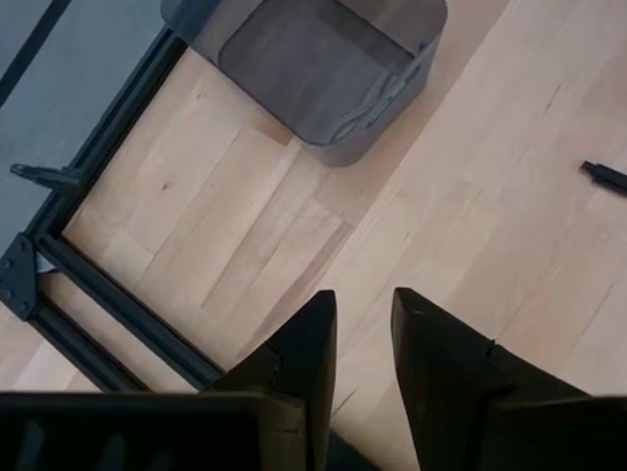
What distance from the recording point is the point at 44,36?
1588 millimetres

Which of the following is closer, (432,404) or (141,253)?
(432,404)

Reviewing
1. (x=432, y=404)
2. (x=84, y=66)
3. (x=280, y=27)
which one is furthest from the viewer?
(x=84, y=66)

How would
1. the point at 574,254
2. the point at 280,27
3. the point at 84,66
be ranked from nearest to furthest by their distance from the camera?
the point at 574,254 → the point at 280,27 → the point at 84,66

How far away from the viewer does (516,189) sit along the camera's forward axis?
34.0cm

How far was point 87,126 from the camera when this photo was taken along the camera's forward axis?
148.6 centimetres

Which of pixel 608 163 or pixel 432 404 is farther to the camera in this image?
pixel 608 163

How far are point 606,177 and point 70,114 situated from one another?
1.642 meters

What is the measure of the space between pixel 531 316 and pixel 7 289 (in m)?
0.451

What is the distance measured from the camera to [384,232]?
0.357 m

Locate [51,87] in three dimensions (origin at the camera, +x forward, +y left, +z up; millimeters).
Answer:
(1543, 934, 526)

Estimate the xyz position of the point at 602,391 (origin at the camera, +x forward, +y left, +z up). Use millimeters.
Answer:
(306, -209, -113)

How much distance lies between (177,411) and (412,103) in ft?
1.209

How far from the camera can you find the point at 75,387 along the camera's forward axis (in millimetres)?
391

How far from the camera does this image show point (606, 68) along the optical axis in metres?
0.338

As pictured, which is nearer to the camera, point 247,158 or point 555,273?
point 555,273

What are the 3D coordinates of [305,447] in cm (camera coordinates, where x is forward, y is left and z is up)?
(6.0, 0.1, -3.0)

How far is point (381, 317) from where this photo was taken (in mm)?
347

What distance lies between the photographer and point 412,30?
37.4cm

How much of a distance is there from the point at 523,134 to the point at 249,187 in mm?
234

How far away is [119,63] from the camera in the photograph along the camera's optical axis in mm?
1500

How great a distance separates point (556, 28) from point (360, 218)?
22.4 centimetres

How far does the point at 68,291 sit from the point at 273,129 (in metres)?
0.243
